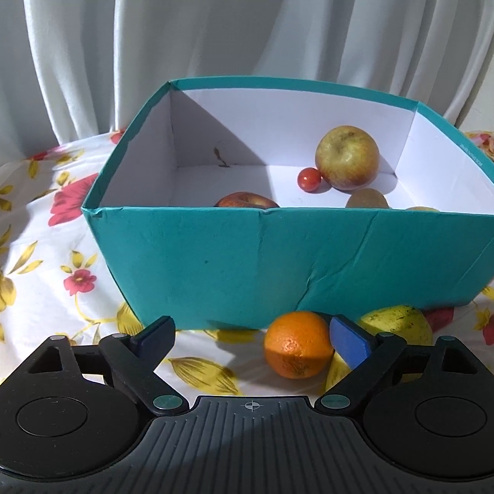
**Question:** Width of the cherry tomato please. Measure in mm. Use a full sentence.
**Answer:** For the cherry tomato, the width is 24mm.

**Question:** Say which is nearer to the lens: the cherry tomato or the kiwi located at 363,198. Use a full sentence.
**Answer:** Weighing the cherry tomato against the kiwi located at 363,198 for camera distance, the nearer is the kiwi.

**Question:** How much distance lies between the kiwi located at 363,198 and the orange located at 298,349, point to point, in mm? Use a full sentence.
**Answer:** The straight-line distance between the kiwi located at 363,198 and the orange located at 298,349 is 154mm.

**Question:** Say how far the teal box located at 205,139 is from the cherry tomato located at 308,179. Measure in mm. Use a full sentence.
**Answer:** Measured in 3D, the distance from the teal box located at 205,139 to the cherry tomato located at 308,179 is 120mm.

